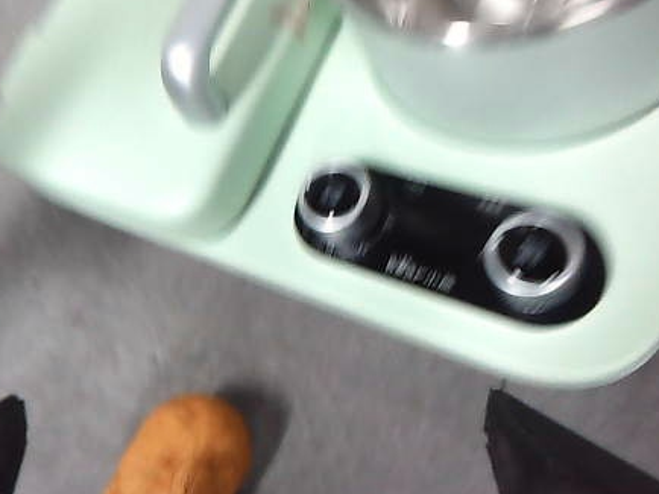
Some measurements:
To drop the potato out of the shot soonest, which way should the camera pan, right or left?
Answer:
right
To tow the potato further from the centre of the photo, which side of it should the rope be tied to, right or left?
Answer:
left
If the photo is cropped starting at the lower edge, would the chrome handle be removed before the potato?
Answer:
no
